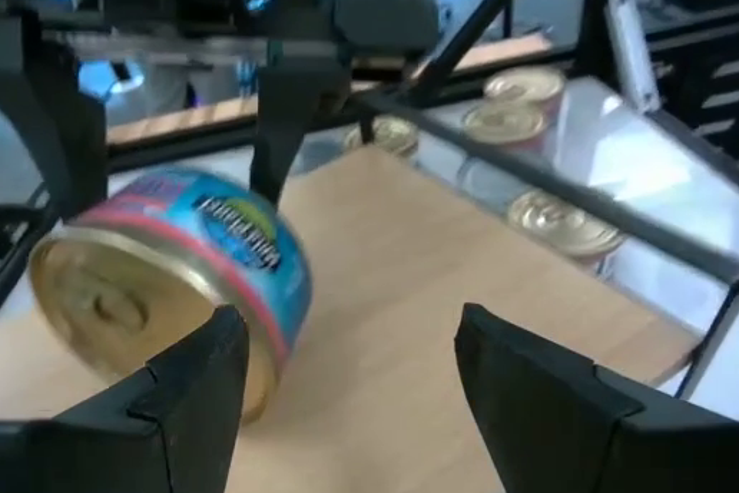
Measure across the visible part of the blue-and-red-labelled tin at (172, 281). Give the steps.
Real size ≈ 7.2 cm
Edges: (50, 235), (298, 329)
Apparent size = √((298 − 50)² + (329 − 235)²) = 265 px
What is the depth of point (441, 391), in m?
0.154
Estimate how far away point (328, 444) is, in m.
0.149
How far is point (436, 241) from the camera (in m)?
0.212
